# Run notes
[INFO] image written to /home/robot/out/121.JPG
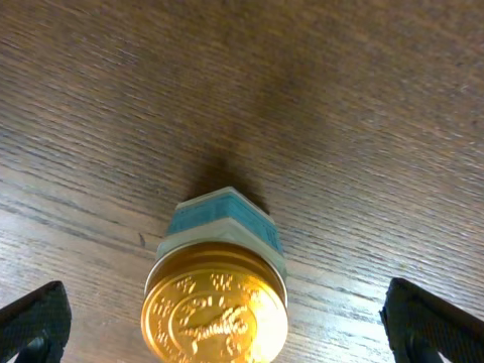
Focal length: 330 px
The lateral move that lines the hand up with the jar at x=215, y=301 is 0.003 meters left.
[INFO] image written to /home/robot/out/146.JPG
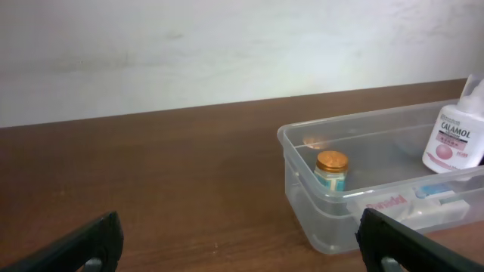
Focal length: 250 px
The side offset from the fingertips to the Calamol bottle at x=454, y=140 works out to 0.288 meters right.
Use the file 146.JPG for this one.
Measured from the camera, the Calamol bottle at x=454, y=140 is 0.330 meters away.
